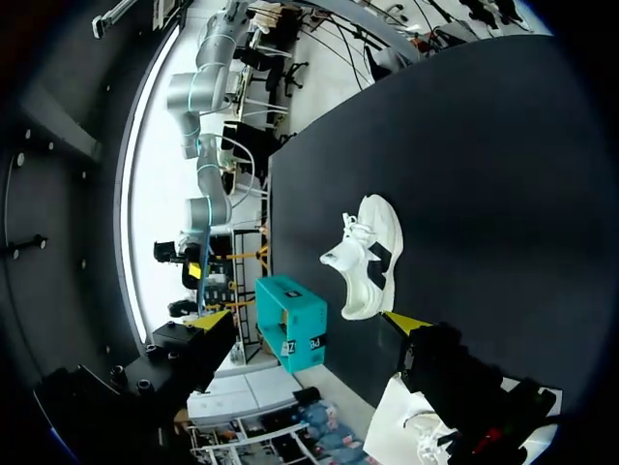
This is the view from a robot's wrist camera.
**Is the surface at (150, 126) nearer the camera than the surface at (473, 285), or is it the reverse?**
the surface at (473, 285)

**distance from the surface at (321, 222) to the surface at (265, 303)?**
0.55 m

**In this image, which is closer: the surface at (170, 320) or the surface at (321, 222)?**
the surface at (321, 222)

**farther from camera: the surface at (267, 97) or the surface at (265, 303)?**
the surface at (267, 97)

